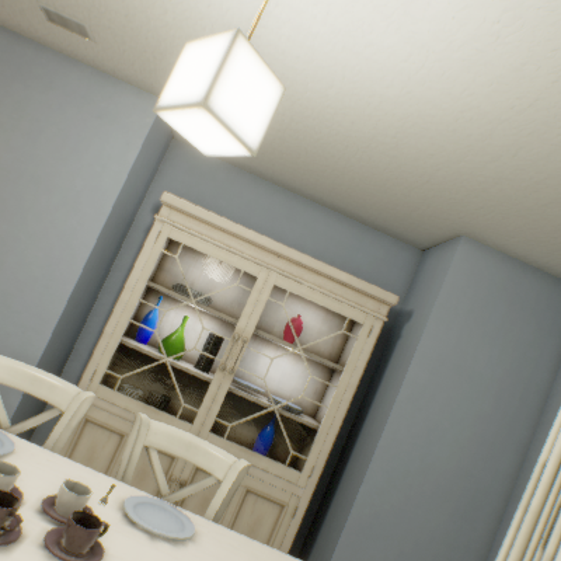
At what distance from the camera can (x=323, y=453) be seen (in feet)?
8.36

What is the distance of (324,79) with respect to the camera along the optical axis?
1.92m

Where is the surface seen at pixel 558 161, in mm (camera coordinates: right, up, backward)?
(1056, 446, -1860)

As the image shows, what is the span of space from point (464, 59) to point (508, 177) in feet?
2.32

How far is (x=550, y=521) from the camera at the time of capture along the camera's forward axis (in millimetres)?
2088

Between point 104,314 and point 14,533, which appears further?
point 104,314

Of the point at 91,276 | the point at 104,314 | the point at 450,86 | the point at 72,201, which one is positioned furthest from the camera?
the point at 104,314

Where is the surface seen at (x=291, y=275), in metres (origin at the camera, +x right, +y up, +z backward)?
(0.05, 0.02, -2.64)

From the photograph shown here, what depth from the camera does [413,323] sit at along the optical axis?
290cm

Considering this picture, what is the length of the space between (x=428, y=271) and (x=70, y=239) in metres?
2.24

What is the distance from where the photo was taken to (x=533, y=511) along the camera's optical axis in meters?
2.20

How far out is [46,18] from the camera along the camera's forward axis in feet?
7.51

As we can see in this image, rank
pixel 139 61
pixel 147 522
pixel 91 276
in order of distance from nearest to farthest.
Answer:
1. pixel 147 522
2. pixel 139 61
3. pixel 91 276

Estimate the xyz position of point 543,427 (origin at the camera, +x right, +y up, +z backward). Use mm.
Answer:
(1492, -850, -2679)

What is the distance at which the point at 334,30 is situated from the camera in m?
1.65

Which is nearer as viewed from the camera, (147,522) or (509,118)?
(147,522)

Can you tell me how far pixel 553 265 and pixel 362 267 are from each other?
1104 mm

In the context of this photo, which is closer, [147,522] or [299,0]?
[147,522]

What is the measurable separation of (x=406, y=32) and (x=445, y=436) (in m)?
2.10

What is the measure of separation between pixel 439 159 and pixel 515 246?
874 millimetres

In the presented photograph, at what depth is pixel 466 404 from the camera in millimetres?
2681

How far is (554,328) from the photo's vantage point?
2816mm

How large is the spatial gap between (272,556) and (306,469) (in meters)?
1.11
